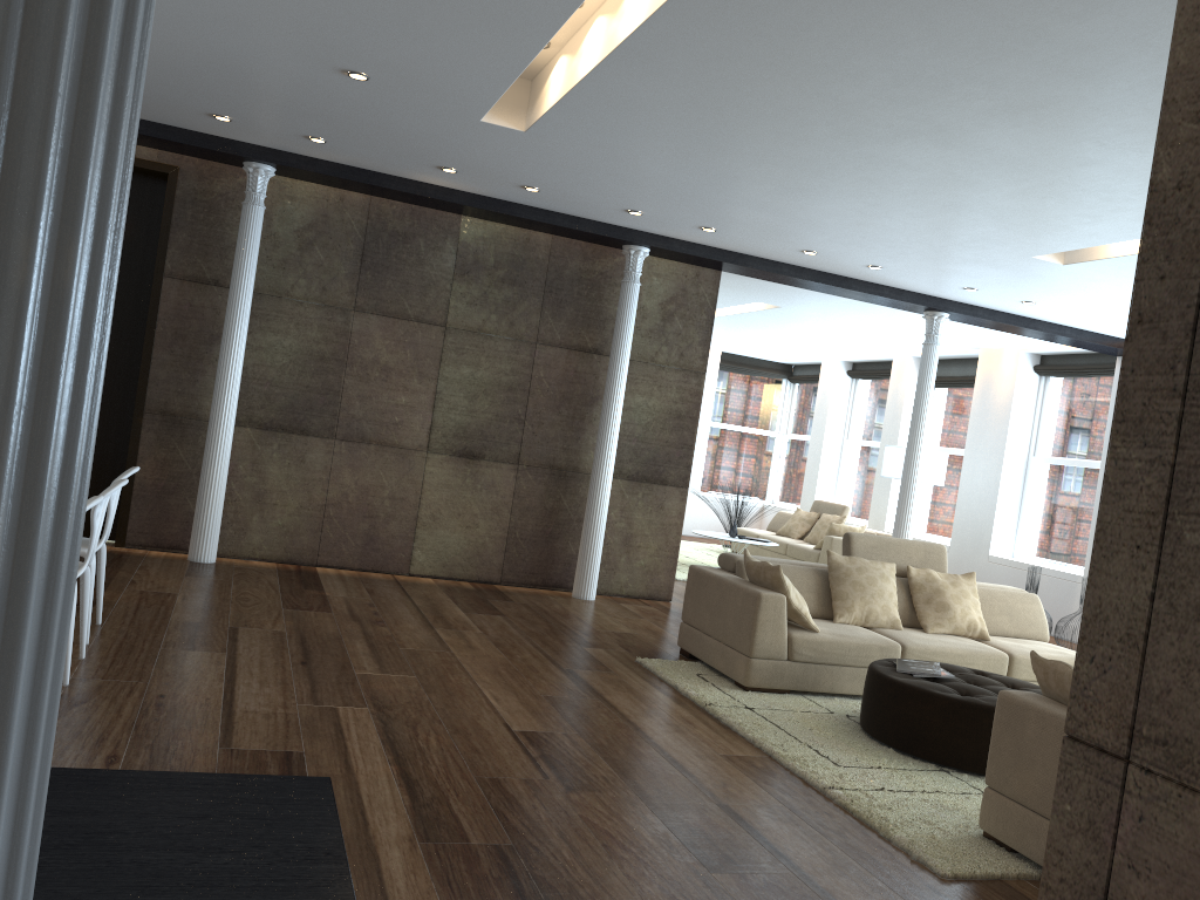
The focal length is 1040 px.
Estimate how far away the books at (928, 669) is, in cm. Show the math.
Opposite edges: (896, 668), (951, 673)
Real size ≈ 29.2 cm
Apparent size = √((951 - 896)² + (673 - 668)²) = 55 px
Distance from the camera = focal length · real size / apparent size = 1040 · 29.2 / 55 = 552.1 cm
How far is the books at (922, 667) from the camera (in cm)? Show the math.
Opposite edges: (896, 666), (942, 670)
Real size ≈ 24.3 cm
Apparent size = √((942 - 896)² + (670 - 666)²) = 46 px
Distance from the camera = focal length · real size / apparent size = 1040 · 24.3 / 46 = 549.4 cm
